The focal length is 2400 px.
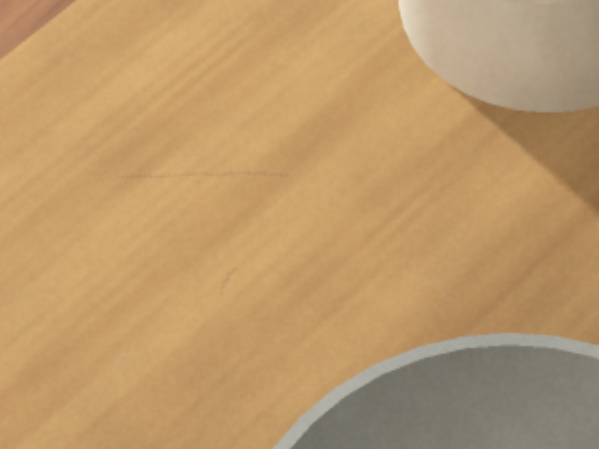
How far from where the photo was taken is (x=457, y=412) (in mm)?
505

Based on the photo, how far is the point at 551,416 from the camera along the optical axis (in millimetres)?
503

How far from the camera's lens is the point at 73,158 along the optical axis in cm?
57.4

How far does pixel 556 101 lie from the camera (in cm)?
56.3

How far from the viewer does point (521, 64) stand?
1.816 feet

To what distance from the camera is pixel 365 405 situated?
499mm

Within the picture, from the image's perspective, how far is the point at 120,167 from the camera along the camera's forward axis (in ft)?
1.873
